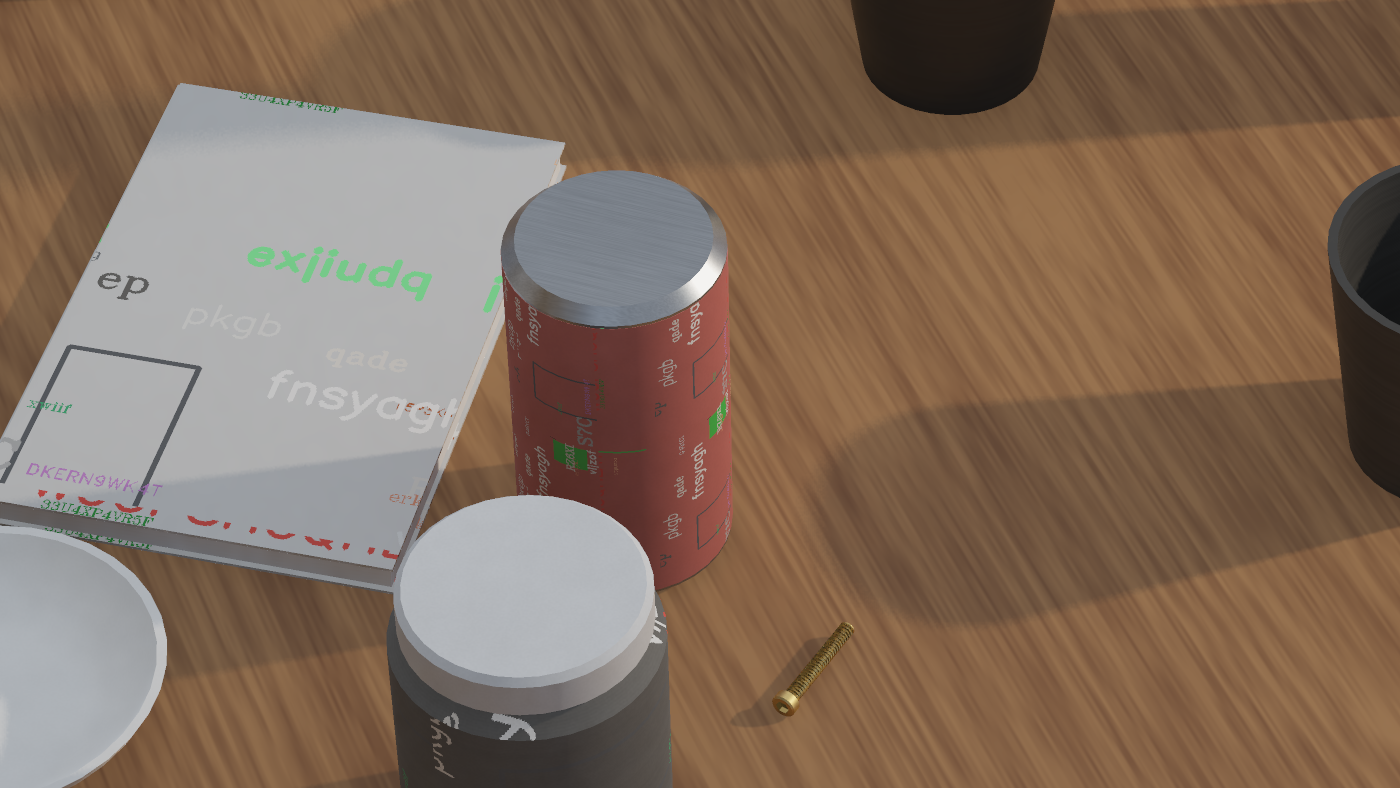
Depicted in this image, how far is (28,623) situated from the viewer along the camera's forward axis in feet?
4.49

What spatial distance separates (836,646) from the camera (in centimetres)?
135.5

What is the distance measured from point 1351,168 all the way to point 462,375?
31.0 cm

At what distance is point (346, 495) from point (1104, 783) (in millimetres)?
252

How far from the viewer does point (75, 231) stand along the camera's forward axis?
1499mm

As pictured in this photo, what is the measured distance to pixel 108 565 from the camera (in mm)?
1358

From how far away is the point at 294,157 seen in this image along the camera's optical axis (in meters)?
1.51

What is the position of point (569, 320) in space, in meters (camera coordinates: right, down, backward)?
(-0.037, -0.021, -1.295)

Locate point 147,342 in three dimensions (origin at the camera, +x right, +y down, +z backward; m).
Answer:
(-0.176, -0.016, -1.445)

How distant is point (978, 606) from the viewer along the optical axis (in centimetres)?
137.3

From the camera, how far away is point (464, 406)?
1.44 metres

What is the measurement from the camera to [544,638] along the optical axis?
47.89 inches

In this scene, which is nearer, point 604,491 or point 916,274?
point 604,491

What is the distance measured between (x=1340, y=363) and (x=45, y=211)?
43.3cm

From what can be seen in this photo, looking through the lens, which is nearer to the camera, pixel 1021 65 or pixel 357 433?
pixel 357 433

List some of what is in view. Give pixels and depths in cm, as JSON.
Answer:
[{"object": "can", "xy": [624, 360], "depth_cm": 130.2}, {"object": "jar", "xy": [529, 652], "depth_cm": 121.3}]

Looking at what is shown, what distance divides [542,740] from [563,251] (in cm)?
16.3
